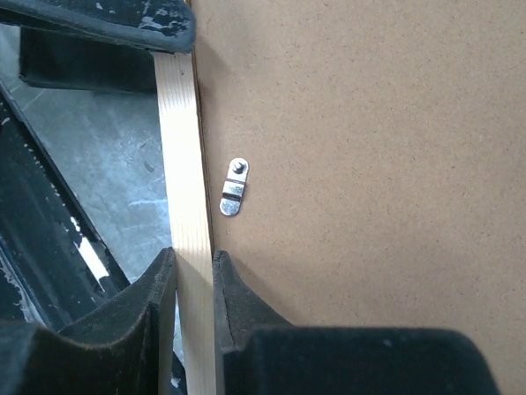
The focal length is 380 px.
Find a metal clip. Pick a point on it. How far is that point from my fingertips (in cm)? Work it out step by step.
Where the fingertips would meet: pixel (196, 258), depth ≈ 14.9 cm
Metal clip: pixel (235, 187), depth ≈ 16.3 cm
Forward = object depth − fingertip depth = 16.3 − 14.9 = 1.4 cm
Right of the fingertips ≈ 1.6 cm
Down from the fingertips ≈ -2.8 cm
Straight-line distance = √(forward² + right² + down²) = √(1.4² + 1.6² + (-2.8)²) = 3.5 cm
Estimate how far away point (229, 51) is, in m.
0.174
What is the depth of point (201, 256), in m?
0.143
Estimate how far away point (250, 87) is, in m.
0.170
